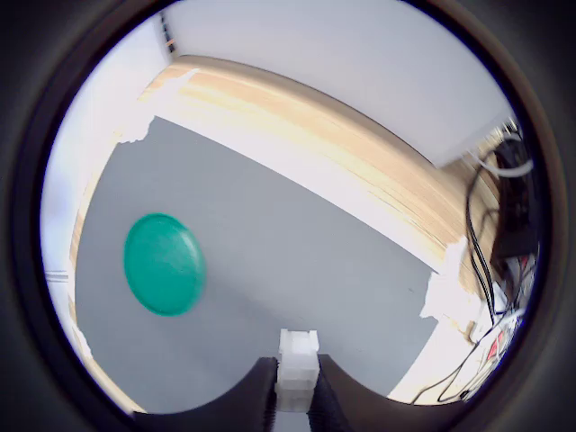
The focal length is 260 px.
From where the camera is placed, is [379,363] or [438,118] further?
[379,363]

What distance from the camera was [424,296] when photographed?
195mm

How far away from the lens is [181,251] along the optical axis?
18.5cm

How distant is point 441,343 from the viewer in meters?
0.19

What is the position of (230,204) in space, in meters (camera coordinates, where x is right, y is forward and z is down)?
(-0.047, 0.196, -0.014)

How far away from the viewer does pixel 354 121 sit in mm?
214

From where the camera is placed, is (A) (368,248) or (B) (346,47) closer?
(B) (346,47)

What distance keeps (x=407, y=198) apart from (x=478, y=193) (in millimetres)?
130

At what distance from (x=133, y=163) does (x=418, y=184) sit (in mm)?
279

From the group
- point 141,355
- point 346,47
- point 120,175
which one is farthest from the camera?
point 120,175

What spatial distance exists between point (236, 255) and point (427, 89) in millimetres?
200

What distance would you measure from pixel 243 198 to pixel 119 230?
132 millimetres

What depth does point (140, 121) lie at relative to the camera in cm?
20.3

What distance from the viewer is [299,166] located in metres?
0.20

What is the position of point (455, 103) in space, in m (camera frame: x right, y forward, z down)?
(0.124, 0.116, -0.090)

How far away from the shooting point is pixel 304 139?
0.21 meters

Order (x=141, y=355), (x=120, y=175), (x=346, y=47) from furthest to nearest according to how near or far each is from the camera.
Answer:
(x=120, y=175), (x=141, y=355), (x=346, y=47)

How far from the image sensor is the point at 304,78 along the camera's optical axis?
0.21 meters

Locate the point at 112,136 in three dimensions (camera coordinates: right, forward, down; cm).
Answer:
(-21.7, 20.0, -10.6)

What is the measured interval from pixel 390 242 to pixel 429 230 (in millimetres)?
48

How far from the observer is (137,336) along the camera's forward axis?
17.1 cm

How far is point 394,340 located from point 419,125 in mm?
195

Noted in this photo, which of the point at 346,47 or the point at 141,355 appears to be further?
the point at 141,355
